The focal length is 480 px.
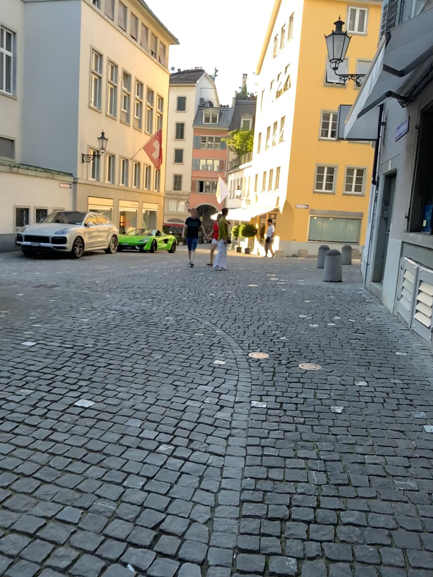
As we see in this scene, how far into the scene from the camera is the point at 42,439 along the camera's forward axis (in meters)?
2.57

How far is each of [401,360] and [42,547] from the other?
3421 mm

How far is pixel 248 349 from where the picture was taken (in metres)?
4.61

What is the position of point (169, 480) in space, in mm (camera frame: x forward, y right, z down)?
(2301, -222, 947)

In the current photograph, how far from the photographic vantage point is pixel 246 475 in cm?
239

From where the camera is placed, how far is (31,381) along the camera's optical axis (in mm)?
3379

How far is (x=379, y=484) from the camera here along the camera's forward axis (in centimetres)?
231

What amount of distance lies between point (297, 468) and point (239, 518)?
529 mm

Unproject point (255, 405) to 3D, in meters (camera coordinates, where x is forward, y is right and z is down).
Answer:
(3.27, 0.27, 0.84)

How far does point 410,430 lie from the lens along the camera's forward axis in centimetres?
289

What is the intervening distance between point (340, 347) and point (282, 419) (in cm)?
185

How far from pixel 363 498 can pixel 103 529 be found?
116 cm

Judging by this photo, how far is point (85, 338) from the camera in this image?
4.61 meters

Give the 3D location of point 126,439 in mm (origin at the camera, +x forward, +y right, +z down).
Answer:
(2660, -494, 870)

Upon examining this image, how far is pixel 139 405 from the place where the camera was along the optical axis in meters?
3.13

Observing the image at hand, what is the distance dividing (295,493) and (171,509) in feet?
1.91

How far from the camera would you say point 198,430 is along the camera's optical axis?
2850 millimetres
